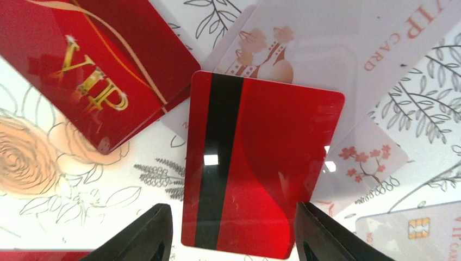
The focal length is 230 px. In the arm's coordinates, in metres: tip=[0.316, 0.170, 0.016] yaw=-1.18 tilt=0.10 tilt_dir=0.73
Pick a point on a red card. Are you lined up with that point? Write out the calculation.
Red card: pixel (263, 122)
Spot straight below the gripper: (236, 205)
Offset right in the picture ≈ 0.010 m
Offset up in the picture ≈ 0.038 m
Picture right, in the arm's axes = (cos(yaw), sin(yaw)) = (cos(-1.18), sin(-1.18)) = (0.381, -0.925)
Picture up, in the arm's axes = (-sin(yaw), cos(yaw)) = (0.925, 0.381)
Move = offset right × picture right + offset up × picture up = 0.010 × (0.381, -0.925) + 0.038 × (0.925, 0.381) = (0.039, 0.005) m
Target = tip + move = (0.316, 0.170) + (0.039, 0.005) = (0.355, 0.175) m
Length of the move = √(0.039² + 0.005²) = 0.039 m
Lined up (within 0.02 m)? 0.039 ≥ 0.02, so no
